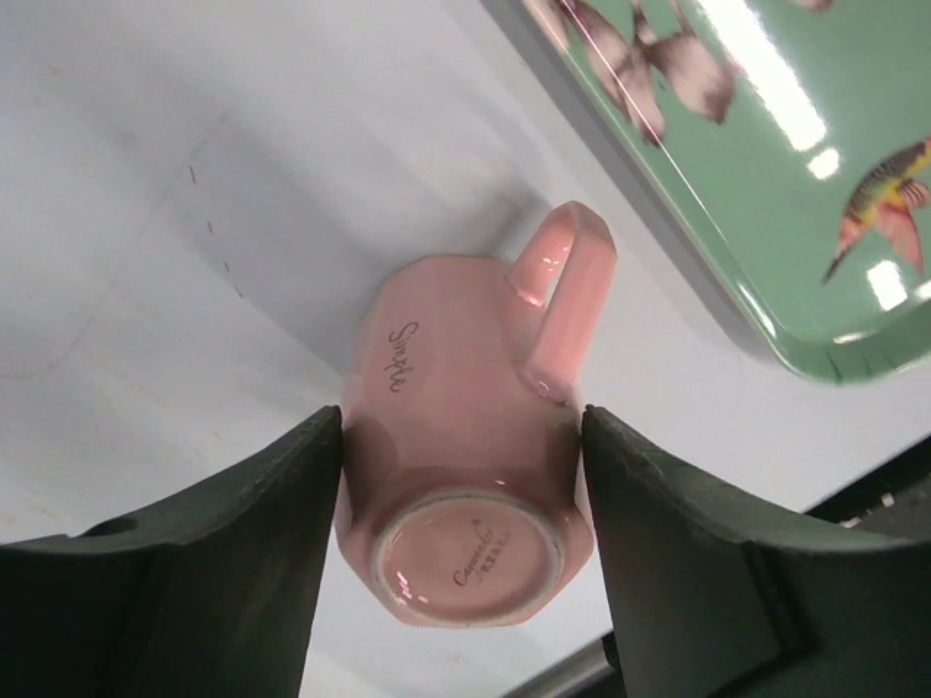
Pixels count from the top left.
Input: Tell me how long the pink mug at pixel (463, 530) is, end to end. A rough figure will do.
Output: approx. 12cm
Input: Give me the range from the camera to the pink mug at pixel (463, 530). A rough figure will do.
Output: approx. 13cm
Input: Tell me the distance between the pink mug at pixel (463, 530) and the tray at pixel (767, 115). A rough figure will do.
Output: approx. 17cm
